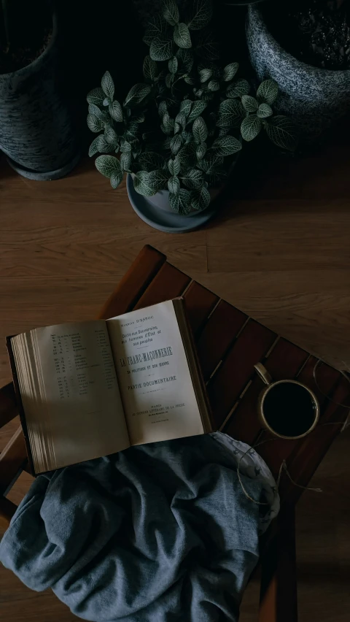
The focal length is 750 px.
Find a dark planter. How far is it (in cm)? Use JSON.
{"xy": [164, 211], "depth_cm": 139.4}
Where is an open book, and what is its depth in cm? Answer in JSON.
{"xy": [107, 385], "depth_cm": 103.4}
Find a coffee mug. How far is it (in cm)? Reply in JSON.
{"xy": [286, 407], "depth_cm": 101.9}
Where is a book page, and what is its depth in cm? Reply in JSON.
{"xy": [79, 391], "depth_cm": 101.8}
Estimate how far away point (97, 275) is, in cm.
140.7
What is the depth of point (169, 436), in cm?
101.6
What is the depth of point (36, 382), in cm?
101.0
